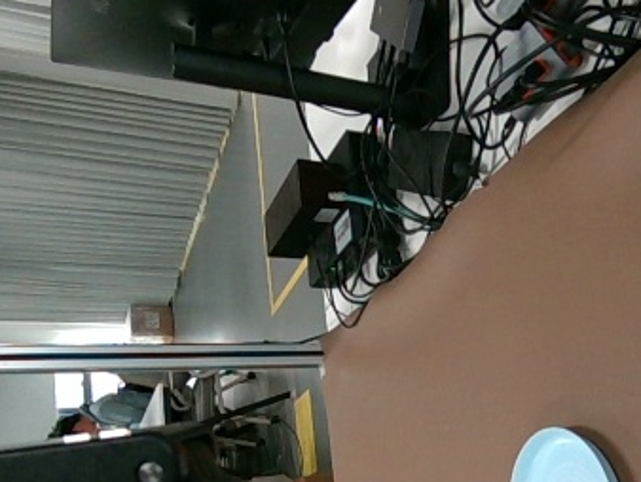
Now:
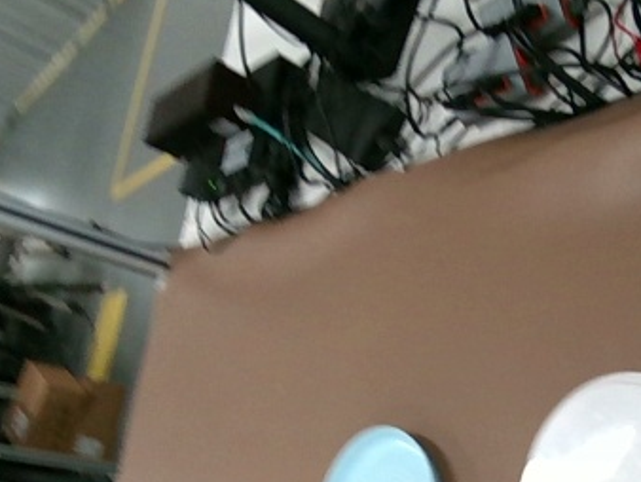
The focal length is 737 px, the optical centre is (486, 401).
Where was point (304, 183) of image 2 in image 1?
[406, 235]
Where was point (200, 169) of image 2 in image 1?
[319, 260]
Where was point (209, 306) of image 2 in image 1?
[366, 375]
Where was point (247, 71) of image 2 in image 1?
[321, 156]
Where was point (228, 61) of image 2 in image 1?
[308, 156]
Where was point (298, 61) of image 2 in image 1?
[365, 130]
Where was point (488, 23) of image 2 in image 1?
[507, 18]
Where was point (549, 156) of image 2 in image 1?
[607, 115]
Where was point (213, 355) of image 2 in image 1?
[382, 418]
